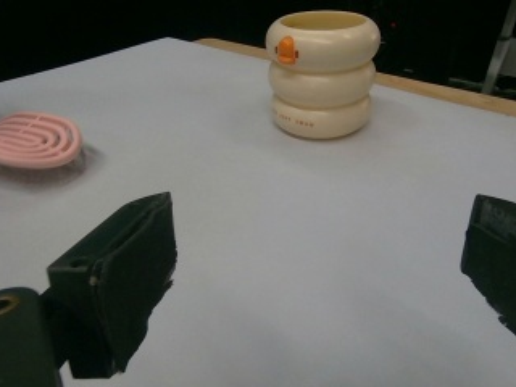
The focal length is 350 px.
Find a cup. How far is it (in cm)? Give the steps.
Location: (323, 73)
Edge pixels: (270, 74), (374, 74)
Size in the image = 374 − 270 = 104 px
Actual size ≈ 9.5 cm
Depth = focal length × actual size ÷ size in the image = 350 × 9.5 ÷ 104 = 32.0 cm
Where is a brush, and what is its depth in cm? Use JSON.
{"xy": [21, 139], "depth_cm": 29.8}
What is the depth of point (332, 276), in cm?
20.9
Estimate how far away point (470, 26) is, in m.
1.560
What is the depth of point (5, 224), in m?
0.257
